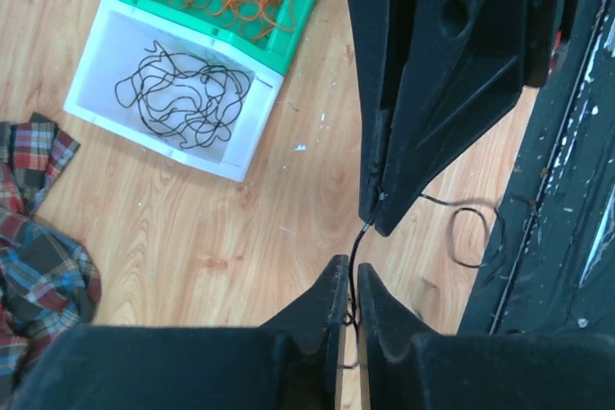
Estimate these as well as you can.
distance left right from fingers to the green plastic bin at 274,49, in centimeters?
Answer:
8.5 cm left
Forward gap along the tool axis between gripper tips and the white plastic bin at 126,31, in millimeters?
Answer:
About 315 mm
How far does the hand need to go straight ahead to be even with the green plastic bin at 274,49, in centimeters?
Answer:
About 29.7 cm
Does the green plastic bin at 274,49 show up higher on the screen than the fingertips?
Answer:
Yes
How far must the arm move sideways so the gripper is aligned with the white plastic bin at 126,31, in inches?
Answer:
9.4 in left
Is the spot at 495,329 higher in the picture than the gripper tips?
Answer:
No
